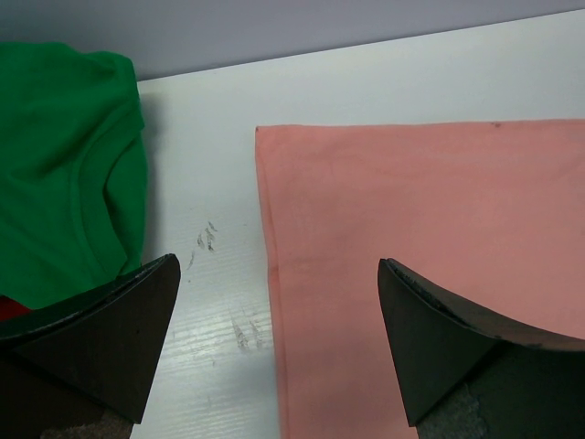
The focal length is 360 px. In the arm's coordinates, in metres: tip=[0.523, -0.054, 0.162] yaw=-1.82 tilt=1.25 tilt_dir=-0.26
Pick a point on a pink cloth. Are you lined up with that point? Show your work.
Pink cloth: pixel (463, 201)
Spot straight below the gripper: (280, 309)
Gap right in the picture ≈ 0.162 m
Gap up in the picture ≈ 0.096 m
Picture right, in the arm's axes = (cos(yaw), sin(yaw)) = (cos(-1.82), sin(-1.82)) = (-0.247, -0.969)
Picture up, in the arm's axes = (-sin(yaw), cos(yaw)) = (0.969, -0.247)
Move = gap right · picture right + gap up · picture up = 0.162 · (-0.247, -0.969) + 0.096 · (0.969, -0.247) = (0.053, -0.181) m
Target = tip + move = (0.523, -0.054) + (0.053, -0.181) = (0.576, -0.235) m
Length of the move = √(0.053² + (-0.181)²) = 0.189 m
Lined up (within 0.02 m)? 0.189 ≥ 0.02, so no
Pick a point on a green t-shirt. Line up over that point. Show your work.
Green t-shirt: pixel (74, 171)
Spot straight below the gripper: (280, 309)
Gap right in the picture ≈ -0.147 m
Gap up in the picture ≈ 0.086 m
Picture right, in the arm's axes = (cos(yaw), sin(yaw)) = (cos(-1.82), sin(-1.82)) = (-0.247, -0.969)
Picture up, in the arm's axes = (-sin(yaw), cos(yaw)) = (0.969, -0.247)
Move = gap right · picture right + gap up · picture up = -0.147 · (-0.247, -0.969) + 0.086 · (0.969, -0.247) = (0.120, 0.121) m
Target = tip + move = (0.523, -0.054) + (0.120, 0.121) = (0.643, 0.067) m
Length of the move = √(0.120² + 0.121²) = 0.170 m
Lined up before the move (within 0.02 m)? 0.170 ≥ 0.02, so no
